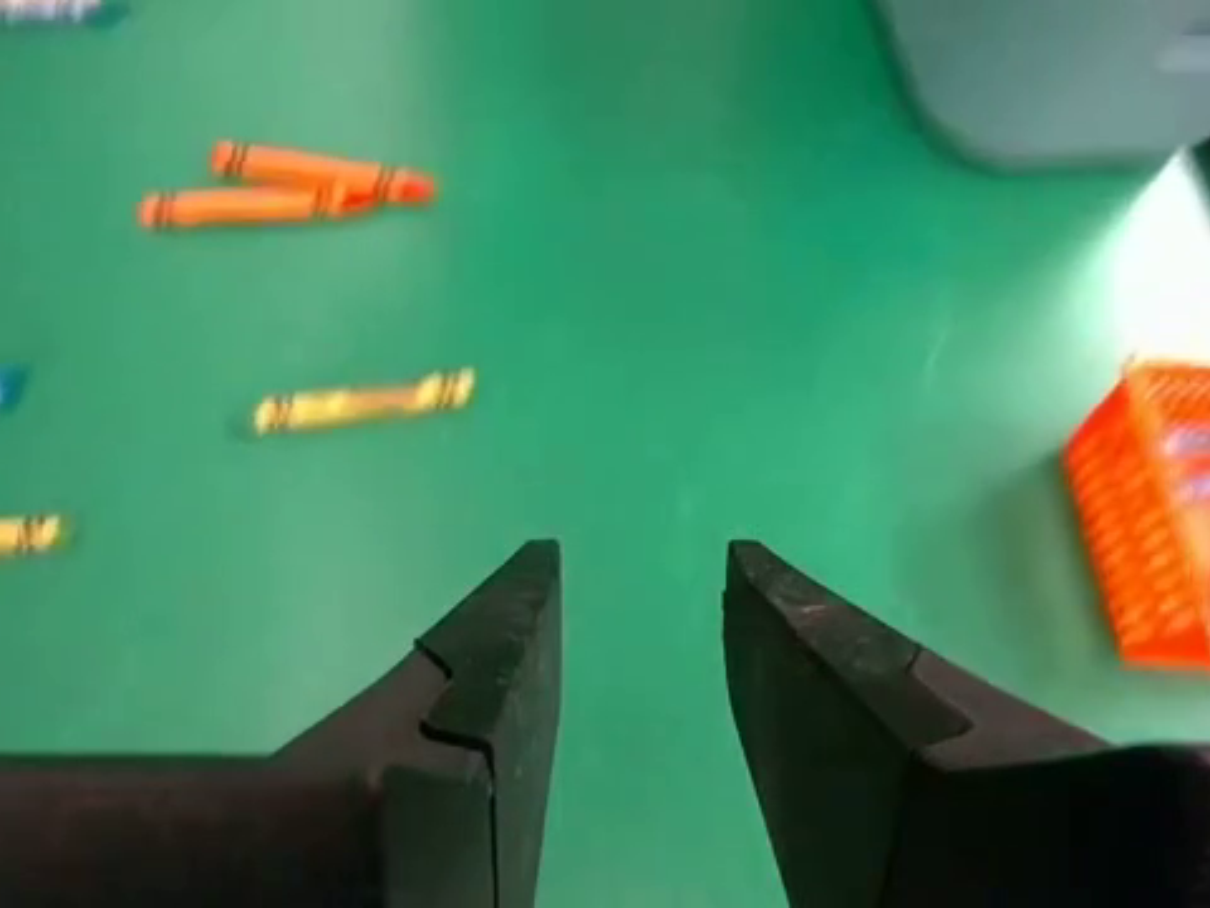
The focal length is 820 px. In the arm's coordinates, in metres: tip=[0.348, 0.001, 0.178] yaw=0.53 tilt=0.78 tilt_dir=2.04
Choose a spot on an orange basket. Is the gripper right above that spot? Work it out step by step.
Orange basket: pixel (1170, 538)
Spot straight below the gripper: (576, 722)
Gap right in the picture: about 0.195 m
Gap up in the picture: about 0.055 m
Picture right, in the arm's axes = (cos(yaw), sin(yaw)) = (cos(0.53), sin(0.53)) = (0.863, 0.506)
Picture up, in the arm's axes = (-sin(yaw), cos(yaw)) = (-0.506, 0.863)
Move = gap right * picture right + gap up * picture up = 0.195 * (0.863, 0.506) + 0.055 * (-0.506, 0.863) = (0.140, 0.146) m
New position = tip + move = (0.348, 0.001) + (0.140, 0.146) = (0.488, 0.147) m
Distance to move = sqrt(0.140^2 + 0.146^2) = 0.202 m
Lined up (within 0.02 m)? 0.202 >= 0.02, so no
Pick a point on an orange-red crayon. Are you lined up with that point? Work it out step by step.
Orange-red crayon: pixel (245, 162)
Spot straight below the gripper: (576, 722)
Gap right in the picture: about -0.138 m
Gap up in the picture: about 0.217 m
Picture right, in the arm's axes = (cos(yaw), sin(yaw)) = (cos(0.53), sin(0.53)) = (0.863, 0.506)
Picture up, in the arm's axes = (-sin(yaw), cos(yaw)) = (-0.506, 0.863)
Move = gap right * picture right + gap up * picture up = -0.138 * (0.863, 0.506) + 0.217 * (-0.506, 0.863) = (-0.229, 0.117) m
New position = tip + move = (0.348, 0.001) + (-0.229, 0.117) = (0.119, 0.118) m
Distance to move = sqrt((-0.229)^2 + 0.117^2) = 0.257 m
Lined up (within 0.02 m)? 0.257 >= 0.02, so no
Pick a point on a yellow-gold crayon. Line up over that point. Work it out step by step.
Yellow-gold crayon: pixel (328, 407)
Spot straight below the gripper: (576, 722)
Gap right in the picture: about -0.093 m
Gap up in the picture: about 0.110 m
Picture right, in the arm's axes = (cos(yaw), sin(yaw)) = (cos(0.53), sin(0.53)) = (0.863, 0.506)
Picture up, in the arm's axes = (-sin(yaw), cos(yaw)) = (-0.506, 0.863)
Move = gap right * picture right + gap up * picture up = -0.093 * (0.863, 0.506) + 0.110 * (-0.506, 0.863) = (-0.136, 0.048) m
New position = tip + move = (0.348, 0.001) + (-0.136, 0.048) = (0.212, 0.049) m
Distance to move = sqrt((-0.136)^2 + 0.048^2) = 0.144 m
Already lined up (within 0.02 m)? 0.144 >= 0.02, so no
